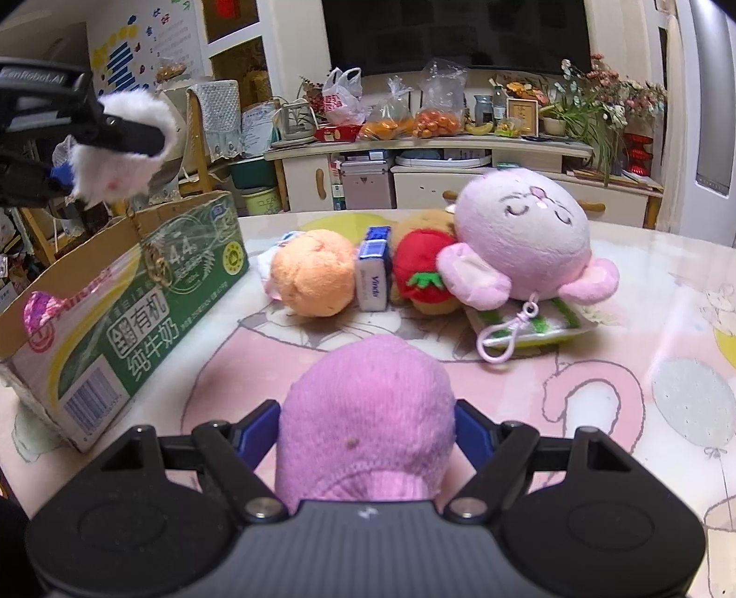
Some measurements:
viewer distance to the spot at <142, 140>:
11.1 cm
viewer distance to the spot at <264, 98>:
154.6 cm
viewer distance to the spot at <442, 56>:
116.1 cm
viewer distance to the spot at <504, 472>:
6.4 cm
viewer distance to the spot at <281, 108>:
140.8 cm
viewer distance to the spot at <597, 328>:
23.5 cm
